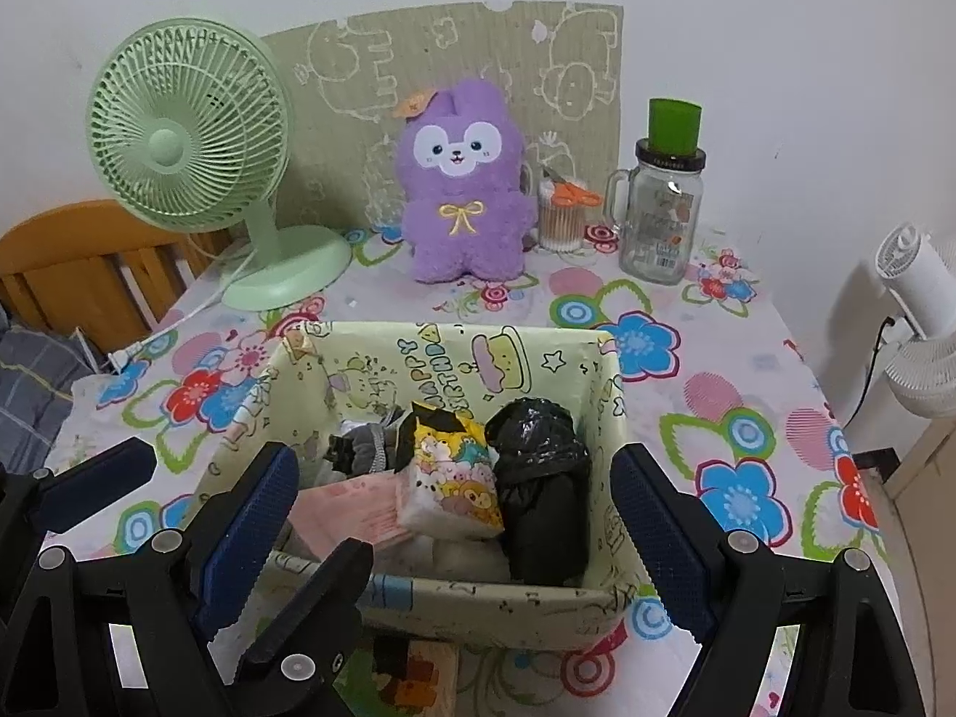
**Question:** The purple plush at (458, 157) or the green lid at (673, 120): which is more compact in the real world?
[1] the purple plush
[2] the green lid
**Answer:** [2] the green lid

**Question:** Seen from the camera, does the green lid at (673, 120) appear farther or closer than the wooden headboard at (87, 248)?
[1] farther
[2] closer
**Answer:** [2] closer

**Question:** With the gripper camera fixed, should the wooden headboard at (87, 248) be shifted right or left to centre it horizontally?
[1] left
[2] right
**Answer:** [2] right

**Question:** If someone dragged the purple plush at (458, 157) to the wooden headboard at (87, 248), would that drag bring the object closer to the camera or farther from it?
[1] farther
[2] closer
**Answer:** [1] farther

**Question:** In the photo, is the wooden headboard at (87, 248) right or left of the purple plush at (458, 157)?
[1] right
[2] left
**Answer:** [2] left

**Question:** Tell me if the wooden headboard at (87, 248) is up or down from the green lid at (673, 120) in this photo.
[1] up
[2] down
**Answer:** [2] down

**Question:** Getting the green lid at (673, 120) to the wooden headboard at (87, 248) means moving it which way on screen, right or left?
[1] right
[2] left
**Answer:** [2] left

